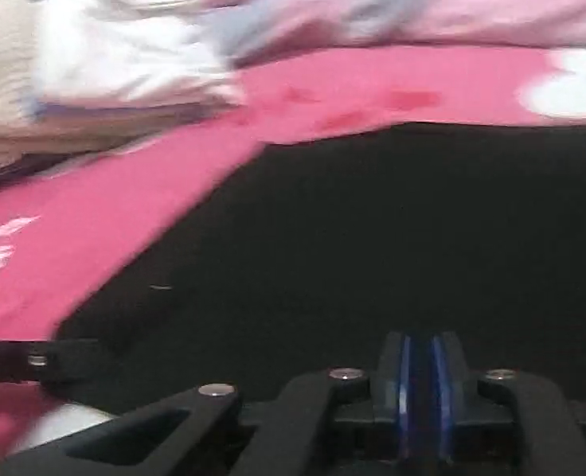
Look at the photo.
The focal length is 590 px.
Question: checking depth order, the spot at pixel (286, 329) or the spot at pixel (314, 2) nearer the camera?
Answer: the spot at pixel (286, 329)

Question: Which one is more in the foreground, the spot at pixel (29, 185) or the spot at pixel (283, 431)?
Answer: the spot at pixel (283, 431)

Question: Of the spot at pixel (53, 14) and the spot at pixel (396, 245), which lies nearer to the camera?
Answer: the spot at pixel (396, 245)

Question: how far away is the spot at pixel (252, 345) from the camera in this shot
Use inches.
Answer: 9.0 inches

Question: Could you tell me how far apart the spot at pixel (286, 329) and the spot at pixel (283, 431) really are? Use inches.
Answer: 6.0 inches

Question: Measure the spot at pixel (314, 2) to the spot at pixel (29, 185), straight line. Use inches.
Answer: 16.4 inches

